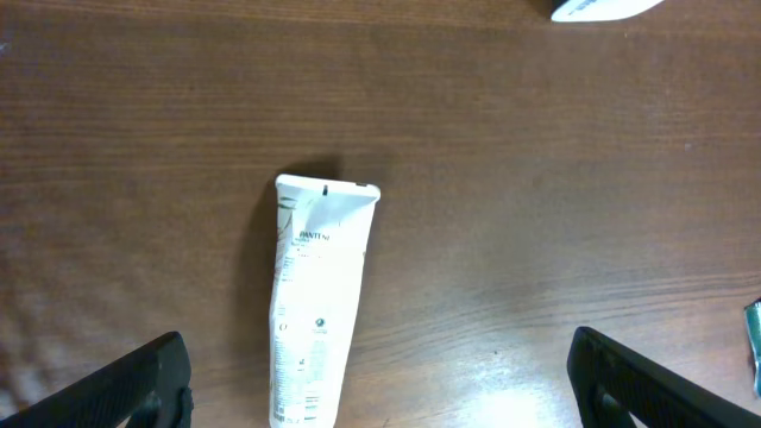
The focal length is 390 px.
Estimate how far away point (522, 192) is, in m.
0.337
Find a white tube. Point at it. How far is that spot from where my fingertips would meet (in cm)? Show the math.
Where the fingertips would meet: pixel (377, 351), depth ~ 9.5 cm
White tube: pixel (326, 207), depth ~ 26.8 cm
Forward = object depth - fingertip depth = 26.8 - 9.5 = 17.3 cm
Right of the fingertips ~ -3.7 cm
Down from the fingertips ~ -3.9 cm
Distance = sqrt(forward**2 + right**2 + down**2) = sqrt(17.3**2 + (-3.7)**2 + (-3.9)**2) = 18.1 cm
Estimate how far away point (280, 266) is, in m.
0.267
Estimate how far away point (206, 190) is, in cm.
27.2
